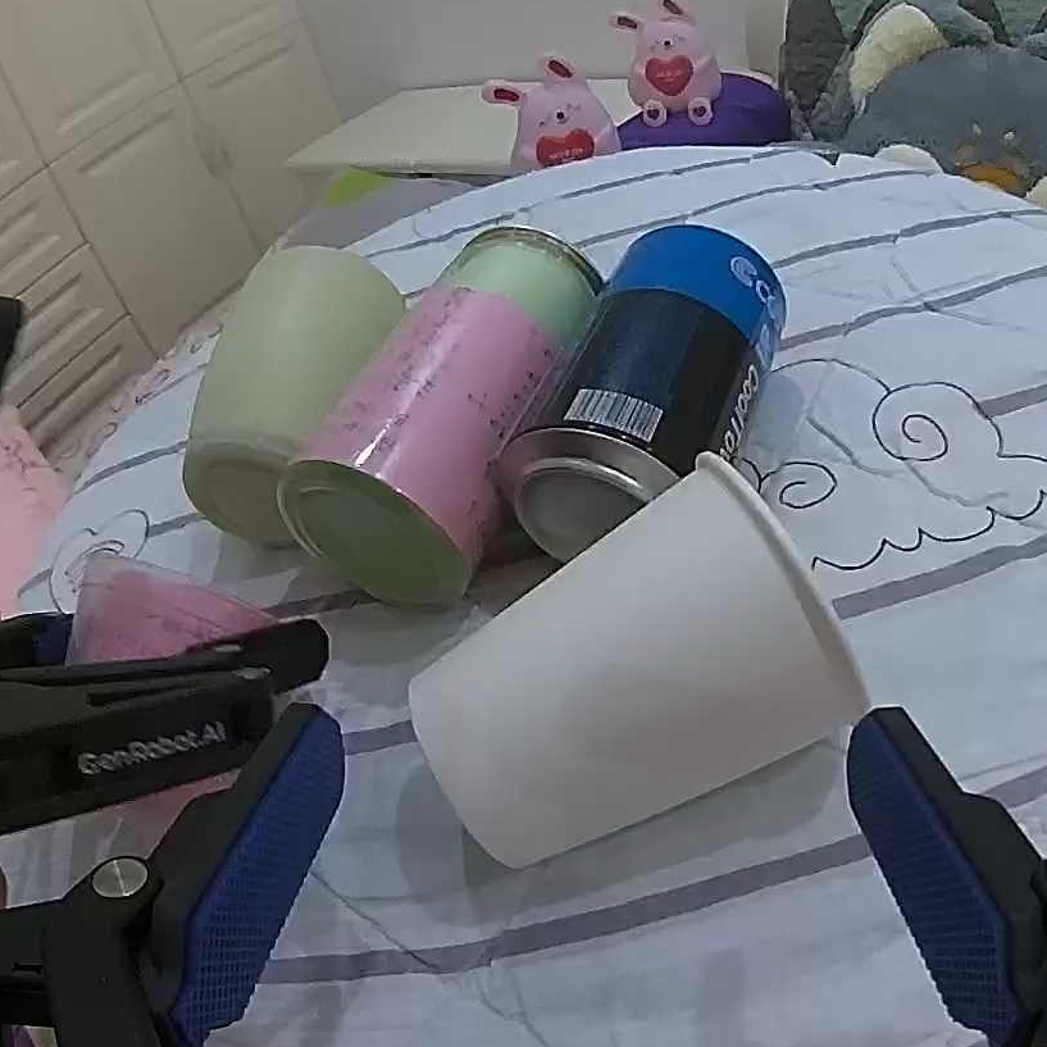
<question>Moving leftward in the image from the pale green cup located at column 310, row 314, is the gripper heading away from or toward the white paper cup located at column 681, row 655?</question>
<answer>Away from.</answer>
<question>If a torch held at the camera lights two identical objects, which ends up lit more weakly, the white paper cup located at column 681, row 655 or the pale green cup located at column 310, row 314?</question>
<answer>The pale green cup.</answer>
<question>If the pale green cup located at column 310, row 314 were slid straight toward the white paper cup located at column 681, row 655, would it move left or right across the image?</question>
<answer>Right.</answer>
<question>If the gripper traveled in a straight line from the camera to each object, which trip would be shorter, the pale green cup located at column 310, row 314 or the white paper cup located at column 681, row 655?</question>
<answer>The white paper cup.</answer>
<question>If you cropped rows off the bottom of the photo one at a time, which of the white paper cup located at column 681, row 655 or the pale green cup located at column 310, row 314 would disappear first?</question>
<answer>The white paper cup.</answer>
